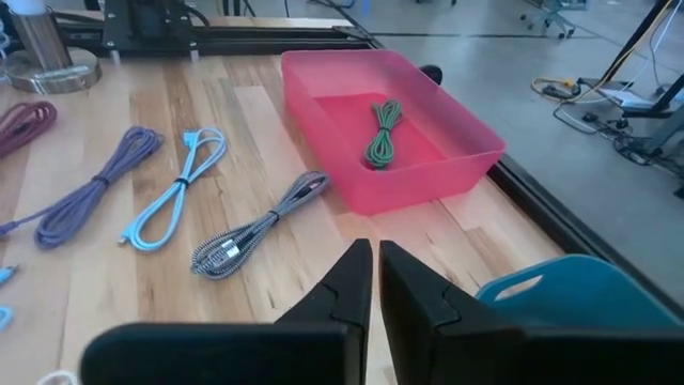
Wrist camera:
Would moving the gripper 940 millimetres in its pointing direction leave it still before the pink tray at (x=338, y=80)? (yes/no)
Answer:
no
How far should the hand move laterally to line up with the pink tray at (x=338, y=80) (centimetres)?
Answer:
Close to 2 centimetres to the left.
